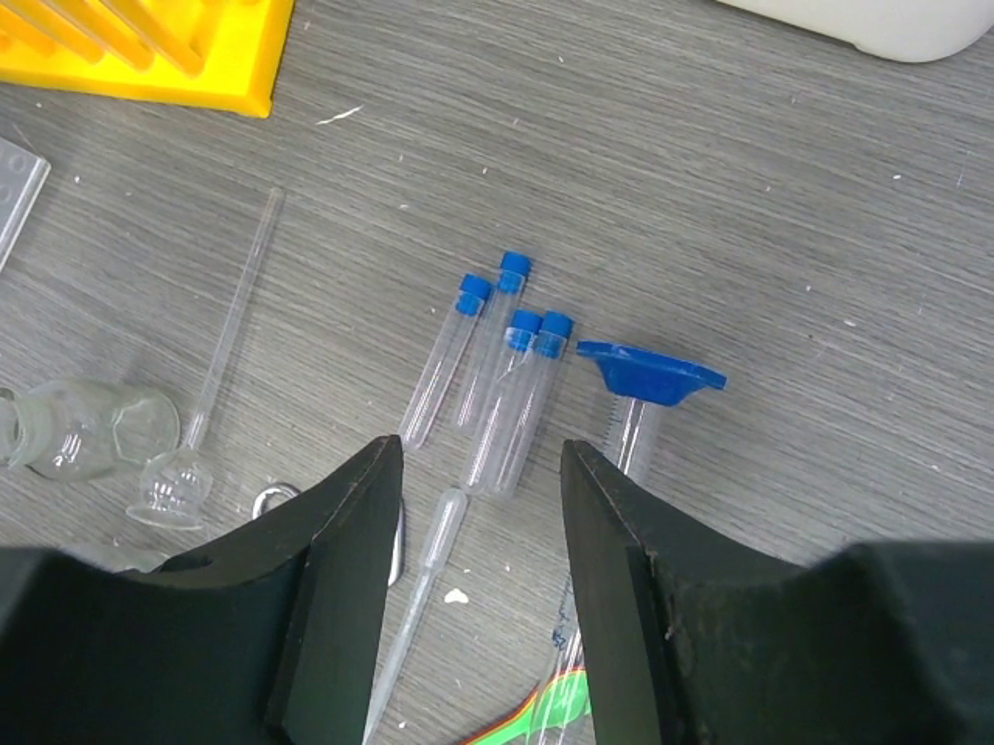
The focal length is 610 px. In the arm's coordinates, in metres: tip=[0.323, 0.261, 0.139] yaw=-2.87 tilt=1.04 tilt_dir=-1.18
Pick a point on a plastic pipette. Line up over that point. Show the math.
Plastic pipette: at (454, 503)
Where the gripper would land: (542, 460)
Offset right in the image ≈ -0.040 m
Offset up in the image ≈ -0.019 m
Image right, in the arm's axes = (cos(yaw), sin(yaw)) = (cos(-2.87), sin(-2.87)) = (-0.963, -0.268)
Image up, in the arm's axes = (-sin(yaw), cos(yaw)) = (0.268, -0.963)
Move = offset right × image right + offset up × image up = -0.040 × (-0.963, -0.268) + (-0.019) × (0.268, -0.963) = (0.033, 0.029) m
New position = tip + move = (0.323, 0.261) + (0.033, 0.029) = (0.356, 0.290) m
Distance to move = √(0.033² + 0.029²) = 0.044 m
Lined up before moving (within 0.02 m)? 0.044 ≥ 0.02, so no
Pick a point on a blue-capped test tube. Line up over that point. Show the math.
Blue-capped test tube: at (516, 264)
Where the gripper would land: (542, 460)
Offset right in the image ≈ -0.009 m
Offset up in the image ≈ 0.087 m
Image right, in the arm's axes = (cos(yaw), sin(yaw)) = (cos(-2.87), sin(-2.87)) = (-0.963, -0.268)
Image up, in the arm's axes = (-sin(yaw), cos(yaw)) = (0.268, -0.963)
Move = offset right × image right + offset up × image up = -0.009 × (-0.963, -0.268) + 0.087 × (0.268, -0.963) = (0.032, -0.081) m
New position = tip + move = (0.323, 0.261) + (0.032, -0.081) = (0.355, 0.180) m
Distance to move = √(0.032² + (-0.081)²) = 0.087 m
Lined up before moving (within 0.02 m)? 0.087 ≥ 0.02, so no
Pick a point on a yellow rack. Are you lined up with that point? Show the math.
Yellow rack: at (191, 53)
Where the gripper would land: (542, 460)
Offset right in the image ≈ -0.169 m
Offset up in the image ≈ 0.203 m
Image right, in the arm's axes = (cos(yaw), sin(yaw)) = (cos(-2.87), sin(-2.87)) = (-0.963, -0.268)
Image up, in the arm's axes = (-sin(yaw), cos(yaw)) = (0.268, -0.963)
Move = offset right × image right + offset up × image up = -0.169 × (-0.963, -0.268) + 0.203 × (0.268, -0.963) = (0.217, -0.150) m
New position = tip + move = (0.323, 0.261) + (0.217, -0.150) = (0.540, 0.111) m
Distance to move = √(0.217² + (-0.150)²) = 0.264 m
Lined up (within 0.02 m)? 0.264 ≥ 0.02, so no
